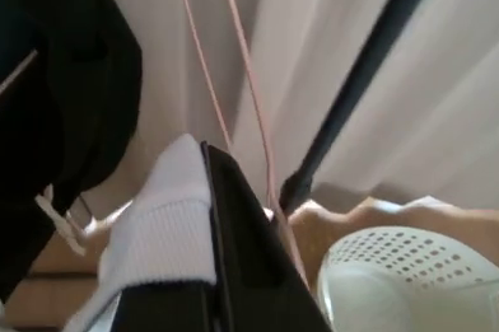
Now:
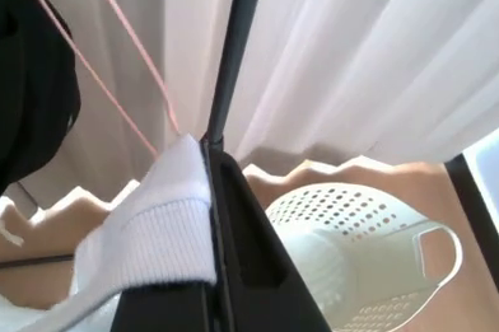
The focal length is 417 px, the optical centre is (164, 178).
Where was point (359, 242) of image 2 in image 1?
[425, 292]
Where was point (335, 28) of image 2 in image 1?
[427, 68]
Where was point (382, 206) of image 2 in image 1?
[455, 257]
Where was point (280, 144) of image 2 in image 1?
[346, 180]
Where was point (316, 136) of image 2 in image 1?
[385, 174]
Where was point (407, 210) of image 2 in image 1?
[486, 264]
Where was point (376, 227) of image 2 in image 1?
[446, 278]
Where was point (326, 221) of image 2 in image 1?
[388, 265]
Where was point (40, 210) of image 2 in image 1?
[93, 220]
